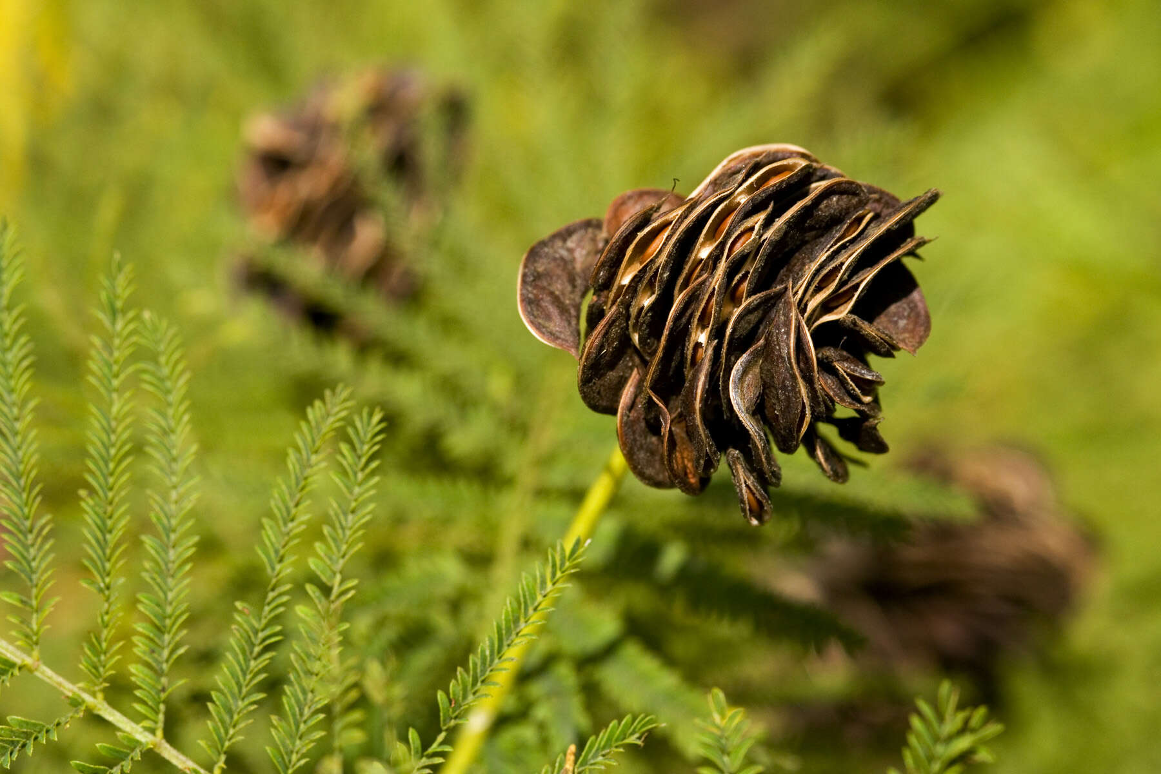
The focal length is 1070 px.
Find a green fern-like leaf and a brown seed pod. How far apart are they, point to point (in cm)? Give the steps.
Green fern-like leaf: pixel (109, 467), depth ~ 8.6 cm
Brown seed pod: pixel (734, 316), depth ~ 7.6 cm
Gap in the image plane ~ 5.0 cm
Depth gap = 8.6 - 7.6 = 1.0 cm
Distance = sqrt(gap in the image plane**2 + depth gap**2) = sqrt(5.0**2 + 1.0**2) = 5.1 cm
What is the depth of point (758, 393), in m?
0.079
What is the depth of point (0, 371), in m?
0.085
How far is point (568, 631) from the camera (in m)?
0.112
